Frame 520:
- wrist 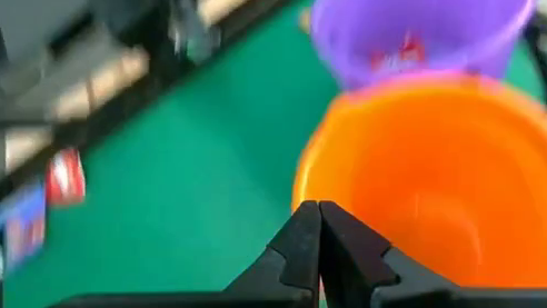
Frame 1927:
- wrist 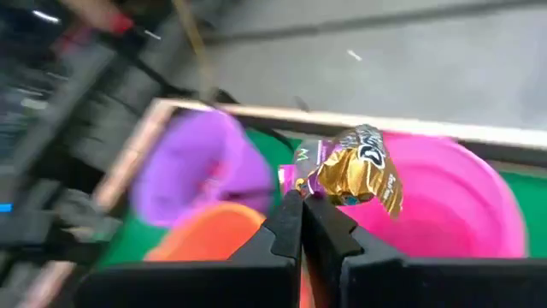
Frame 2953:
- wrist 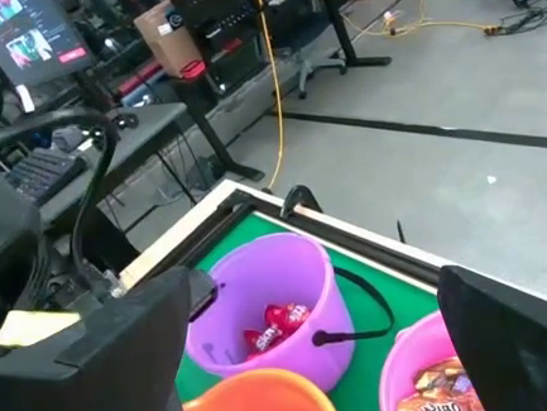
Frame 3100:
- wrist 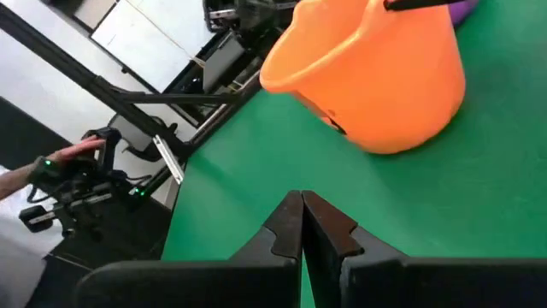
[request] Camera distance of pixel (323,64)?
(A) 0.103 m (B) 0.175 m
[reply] (B) 0.175 m
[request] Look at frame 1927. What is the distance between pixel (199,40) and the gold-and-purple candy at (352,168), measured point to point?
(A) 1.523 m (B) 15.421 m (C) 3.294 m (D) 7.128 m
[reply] (C) 3.294 m
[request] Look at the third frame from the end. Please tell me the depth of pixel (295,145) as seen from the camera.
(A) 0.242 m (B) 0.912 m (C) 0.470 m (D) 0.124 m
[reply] (C) 0.470 m
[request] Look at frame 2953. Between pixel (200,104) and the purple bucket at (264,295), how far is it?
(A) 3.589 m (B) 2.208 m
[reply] (B) 2.208 m
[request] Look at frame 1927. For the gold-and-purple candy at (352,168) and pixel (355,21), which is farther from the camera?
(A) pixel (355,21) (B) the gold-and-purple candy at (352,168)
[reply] (A) pixel (355,21)
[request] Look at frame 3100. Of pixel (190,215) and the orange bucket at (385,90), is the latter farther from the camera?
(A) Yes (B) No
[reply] (B) No
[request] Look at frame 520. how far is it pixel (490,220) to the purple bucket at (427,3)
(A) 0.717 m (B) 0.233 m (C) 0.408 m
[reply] (B) 0.233 m
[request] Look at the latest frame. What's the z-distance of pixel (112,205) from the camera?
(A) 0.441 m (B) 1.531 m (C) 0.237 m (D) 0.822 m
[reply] (D) 0.822 m
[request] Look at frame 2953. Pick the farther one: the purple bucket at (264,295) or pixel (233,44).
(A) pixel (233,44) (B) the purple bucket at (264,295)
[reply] (A) pixel (233,44)
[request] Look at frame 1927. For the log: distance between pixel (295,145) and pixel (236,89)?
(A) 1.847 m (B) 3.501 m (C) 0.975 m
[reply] (A) 1.847 m
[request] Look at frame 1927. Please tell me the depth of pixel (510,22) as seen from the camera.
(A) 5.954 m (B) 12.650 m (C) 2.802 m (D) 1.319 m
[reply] (D) 1.319 m
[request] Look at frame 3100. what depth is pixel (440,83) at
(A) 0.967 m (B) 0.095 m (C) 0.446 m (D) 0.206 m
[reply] (D) 0.206 m
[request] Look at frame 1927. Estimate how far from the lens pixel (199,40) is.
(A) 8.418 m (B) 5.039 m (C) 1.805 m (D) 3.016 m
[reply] (D) 3.016 m
